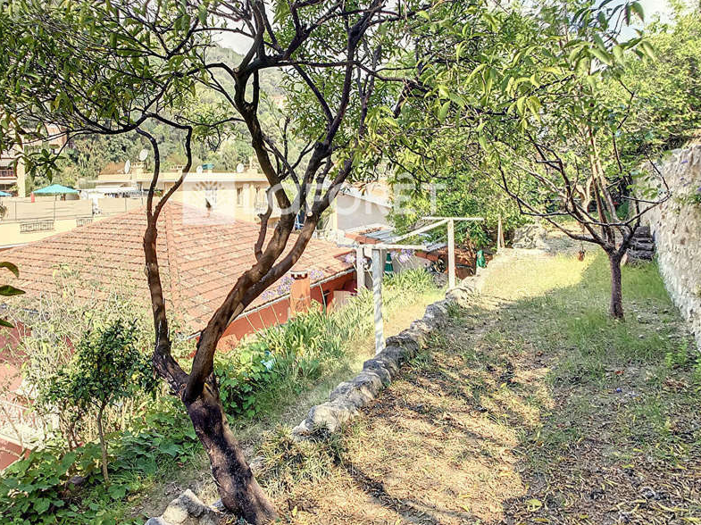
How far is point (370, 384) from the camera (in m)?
4.58
